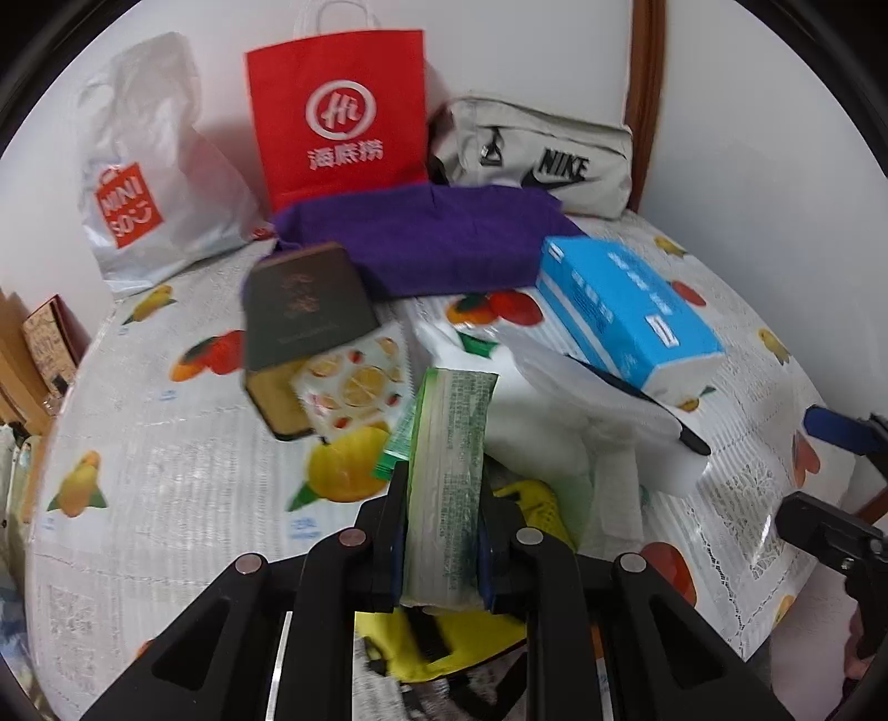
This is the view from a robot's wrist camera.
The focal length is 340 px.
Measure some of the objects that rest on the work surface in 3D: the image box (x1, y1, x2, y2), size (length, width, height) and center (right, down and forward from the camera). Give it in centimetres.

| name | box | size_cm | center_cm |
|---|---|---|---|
| white plastic bag | [486, 328, 709, 497] | [12.9, 2.8, 8.0] | [7.7, 3.9, 14.9] |

